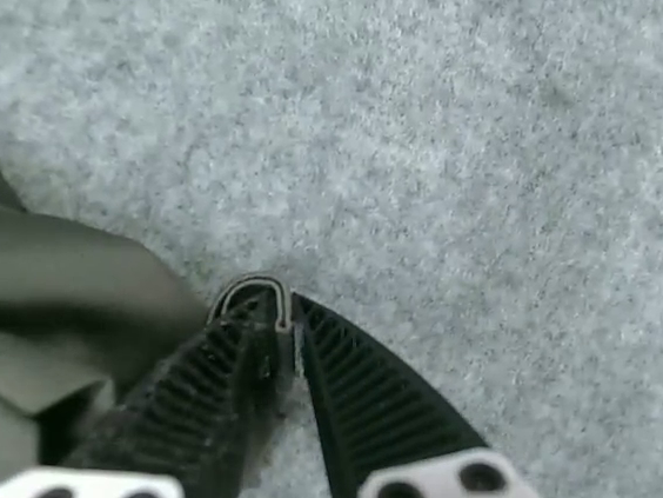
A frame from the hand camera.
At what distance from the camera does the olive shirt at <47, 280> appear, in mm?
113 mm
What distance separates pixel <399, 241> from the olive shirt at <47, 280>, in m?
0.087 m
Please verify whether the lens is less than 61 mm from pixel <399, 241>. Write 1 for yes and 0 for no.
0
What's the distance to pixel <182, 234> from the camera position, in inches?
5.2 in
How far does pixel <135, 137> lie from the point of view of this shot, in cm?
12.8 cm
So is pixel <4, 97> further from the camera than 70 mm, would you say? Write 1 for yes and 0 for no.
1
